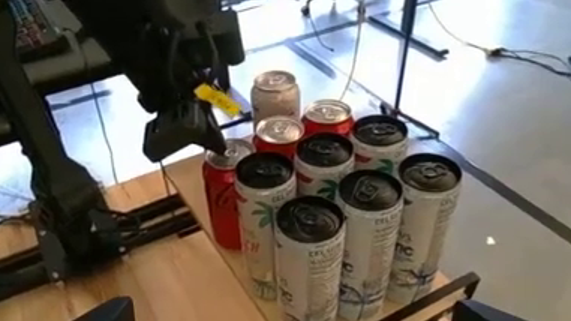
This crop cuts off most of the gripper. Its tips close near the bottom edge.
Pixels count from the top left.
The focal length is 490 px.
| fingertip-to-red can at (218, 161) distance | 424 mm |
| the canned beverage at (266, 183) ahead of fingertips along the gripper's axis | 323 mm |
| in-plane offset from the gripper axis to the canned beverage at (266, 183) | 6 mm to the left, then 54 mm down |
